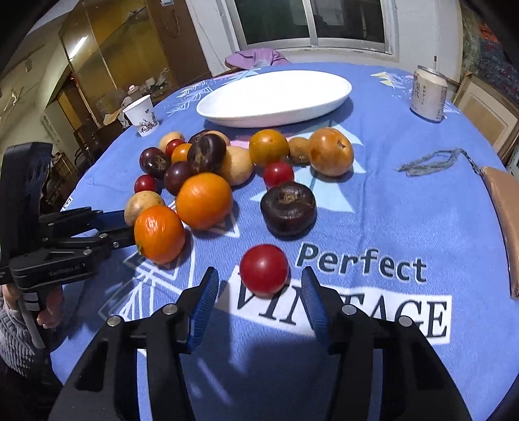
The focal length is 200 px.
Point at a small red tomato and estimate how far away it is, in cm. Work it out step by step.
Pixel: (264, 269)
Endpoints: (247, 250), (281, 288)
Size in the image = sqrt((281 - 247)**2 + (288 - 250)**2) = 51 px
Real size ~ 3.1 cm
Distance from the camera = focal length * real size / size in the image = 200 * 3.1 / 51 = 12.2 cm
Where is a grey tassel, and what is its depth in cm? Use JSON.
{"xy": [428, 165], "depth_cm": 15.6}
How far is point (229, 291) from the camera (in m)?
0.130
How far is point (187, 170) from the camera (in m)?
0.172
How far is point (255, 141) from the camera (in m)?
0.172
